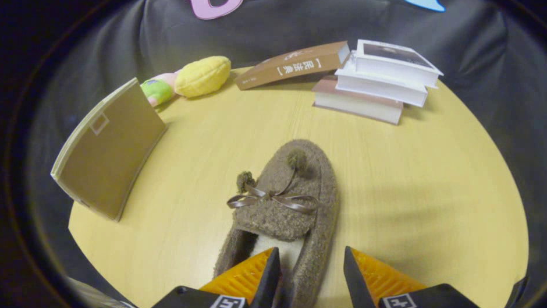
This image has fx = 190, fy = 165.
- Compared with the surface at (259, 152), is the surface at (240, 283) closer to the camera?
- Yep
- Compared with the surface at (225, 190), is the brown slipper at (281, 218) closer to the camera?
- Yep
- Compared with the counter at (433, 194), is the surface at (331, 295) closer to the camera?
- Yep
- Compared with the surface at (448, 236), is the surface at (382, 300) closer to the camera?
- Yep
- I'd like to know the distance between the counter at (433, 194) and the surface at (331, 295). Round it.
- About 20 centimeters
- How far does the camera sit from the surface at (196, 172)? Round it.
- About 29 centimeters
- What distance is there between the surface at (225, 190) and the brown slipper at (281, 218)? Round it.
- About 13 centimeters
